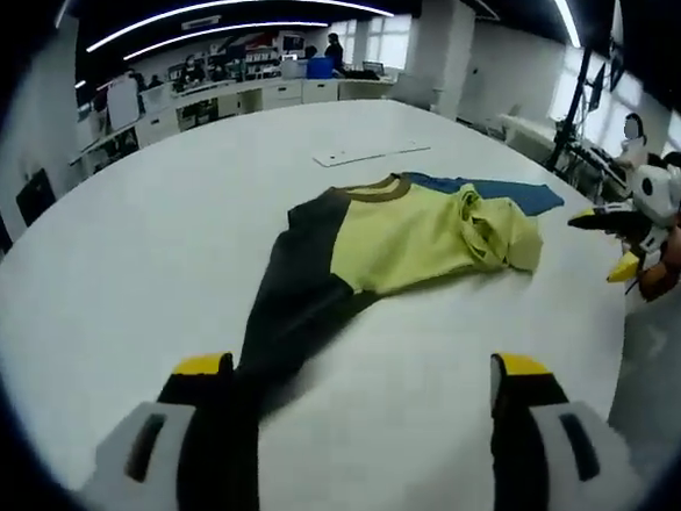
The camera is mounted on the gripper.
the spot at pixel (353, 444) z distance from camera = 13.9 centimetres
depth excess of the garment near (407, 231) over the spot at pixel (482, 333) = 6.1 centimetres
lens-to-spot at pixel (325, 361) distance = 18.2 centimetres
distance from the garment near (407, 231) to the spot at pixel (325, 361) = 15.8 centimetres
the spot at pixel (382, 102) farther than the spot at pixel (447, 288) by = 69.6 centimetres
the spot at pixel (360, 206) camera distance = 31.0 centimetres
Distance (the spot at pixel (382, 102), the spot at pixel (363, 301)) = 102.9 centimetres
